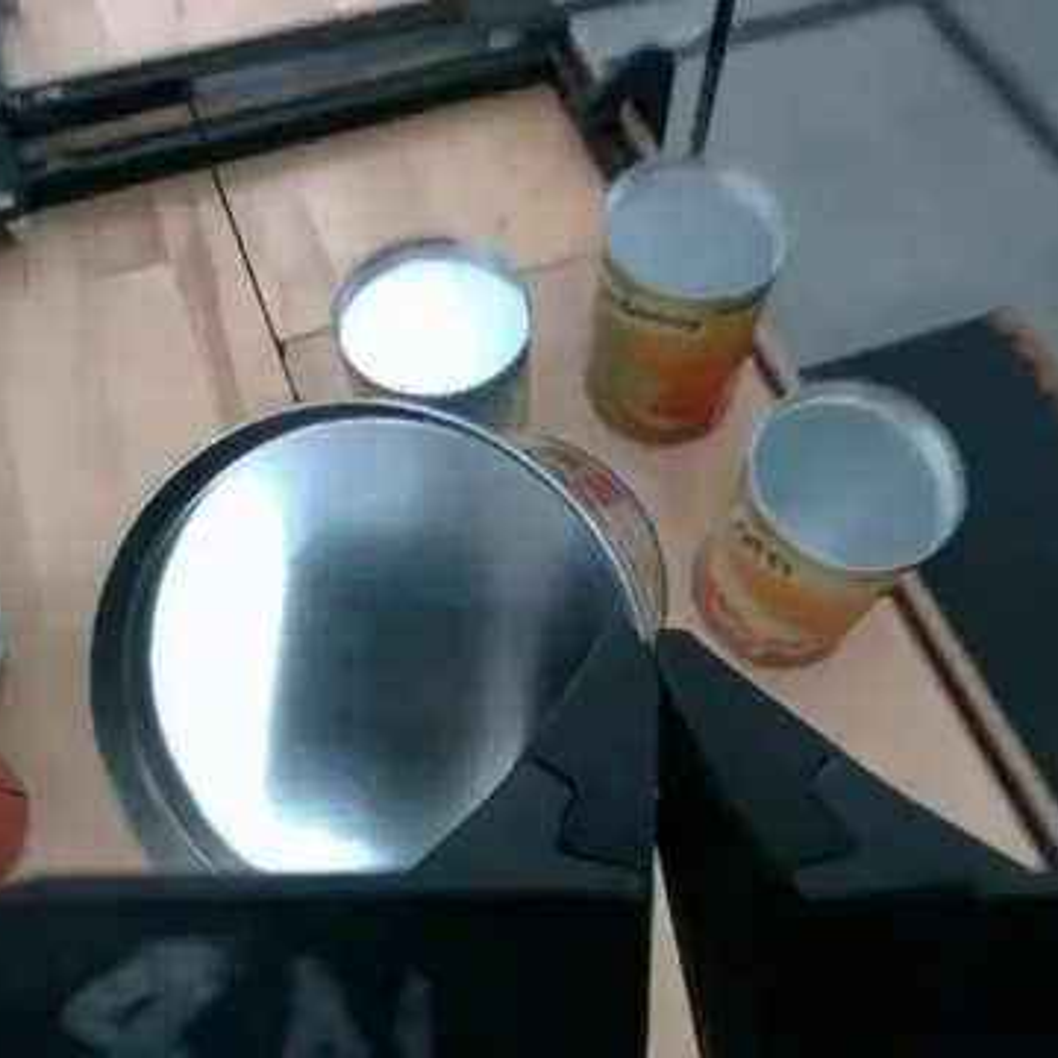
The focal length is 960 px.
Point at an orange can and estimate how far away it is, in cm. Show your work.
Location: (692, 216)
Edge pixels: (673, 438), (703, 163)
Apparent size = √((703 − 673)² + (438 − 163)²) = 277 px
Physical size ≈ 10.6 cm
Distance = focal length × physical size / apparent size = 960 × 10.6 / 277 = 36.7 cm
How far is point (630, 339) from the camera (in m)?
0.35
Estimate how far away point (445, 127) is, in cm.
54.5
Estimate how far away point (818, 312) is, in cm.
143.3
